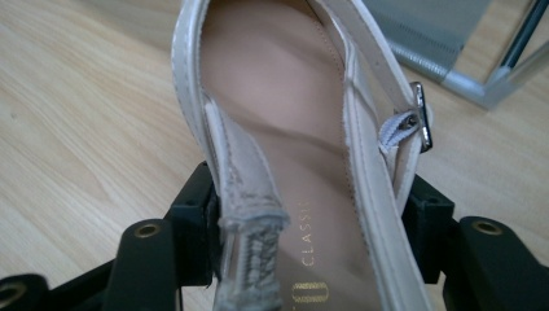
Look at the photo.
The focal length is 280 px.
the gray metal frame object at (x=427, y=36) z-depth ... 19.8 centimetres
